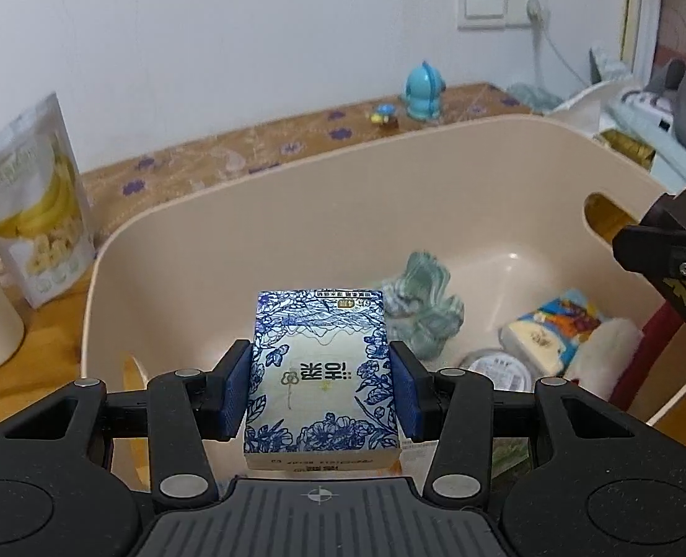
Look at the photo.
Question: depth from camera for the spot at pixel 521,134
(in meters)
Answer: approx. 0.287 meters

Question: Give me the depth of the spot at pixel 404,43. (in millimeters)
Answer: approx. 567 millimeters

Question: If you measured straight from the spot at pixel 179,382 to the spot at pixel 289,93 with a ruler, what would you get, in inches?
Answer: approx. 21.0 inches

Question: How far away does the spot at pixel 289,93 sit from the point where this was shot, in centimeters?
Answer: approx. 56.2 centimeters

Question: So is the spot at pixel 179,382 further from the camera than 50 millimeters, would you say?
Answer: yep

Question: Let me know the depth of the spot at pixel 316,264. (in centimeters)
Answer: approx. 29.5 centimeters

